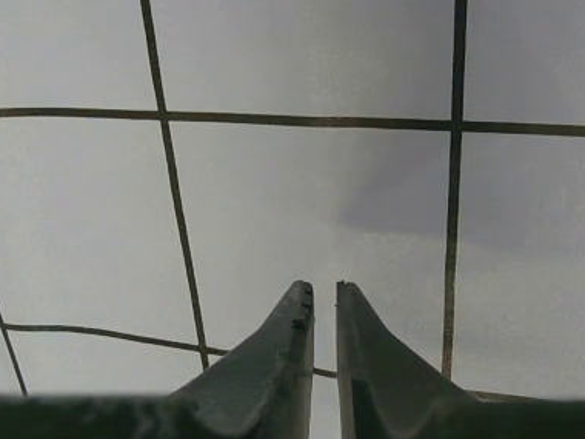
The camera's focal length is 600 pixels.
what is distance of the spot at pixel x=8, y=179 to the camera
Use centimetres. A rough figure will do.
21cm
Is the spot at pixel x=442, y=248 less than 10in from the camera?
yes
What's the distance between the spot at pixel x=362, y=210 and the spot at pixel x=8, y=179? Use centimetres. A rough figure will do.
12cm
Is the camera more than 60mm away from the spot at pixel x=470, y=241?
yes
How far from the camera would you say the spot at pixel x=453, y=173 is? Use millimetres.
153mm
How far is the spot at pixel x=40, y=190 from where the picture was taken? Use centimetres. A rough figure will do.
20cm
